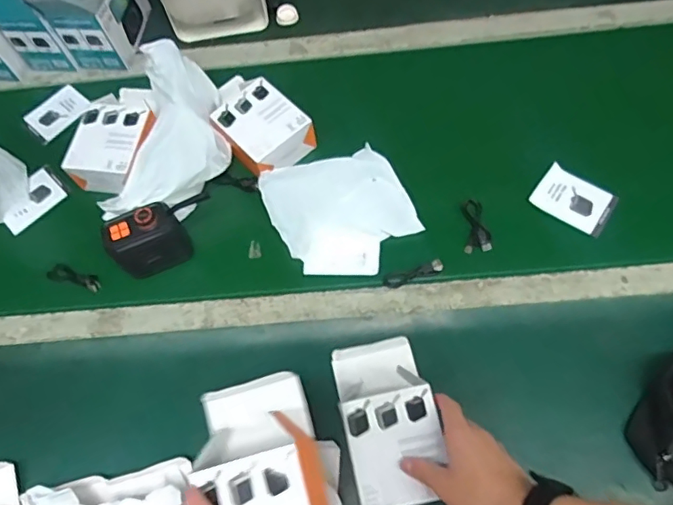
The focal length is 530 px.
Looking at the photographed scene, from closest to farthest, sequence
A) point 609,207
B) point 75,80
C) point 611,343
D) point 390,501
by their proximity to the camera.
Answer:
1. point 390,501
2. point 611,343
3. point 609,207
4. point 75,80

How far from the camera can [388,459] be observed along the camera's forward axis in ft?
1.769

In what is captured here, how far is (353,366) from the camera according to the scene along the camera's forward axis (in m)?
0.639

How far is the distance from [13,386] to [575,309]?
713mm

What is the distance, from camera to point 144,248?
2.207 feet

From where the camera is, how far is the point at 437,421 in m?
0.550

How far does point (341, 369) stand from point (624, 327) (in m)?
0.347

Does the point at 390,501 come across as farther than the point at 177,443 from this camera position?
No

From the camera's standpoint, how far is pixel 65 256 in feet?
2.448

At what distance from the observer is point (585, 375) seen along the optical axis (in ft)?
2.057

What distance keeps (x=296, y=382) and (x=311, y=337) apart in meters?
0.161

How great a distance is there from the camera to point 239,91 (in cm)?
78.3

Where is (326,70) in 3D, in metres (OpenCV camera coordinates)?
(-0.016, -0.298, 0.871)

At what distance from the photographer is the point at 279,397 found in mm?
515

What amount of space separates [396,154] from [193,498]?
2.171ft

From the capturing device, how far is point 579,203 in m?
0.731

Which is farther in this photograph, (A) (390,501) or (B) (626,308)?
(B) (626,308)

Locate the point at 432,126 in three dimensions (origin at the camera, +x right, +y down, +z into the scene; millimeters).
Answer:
(170, -221, 937)

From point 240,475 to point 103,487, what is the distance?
248 mm

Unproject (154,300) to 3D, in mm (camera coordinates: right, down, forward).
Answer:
(-243, 64, 707)

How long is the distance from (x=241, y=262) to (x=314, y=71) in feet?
1.166

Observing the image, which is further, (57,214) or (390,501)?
(57,214)

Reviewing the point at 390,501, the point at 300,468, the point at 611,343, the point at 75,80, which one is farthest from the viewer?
the point at 75,80
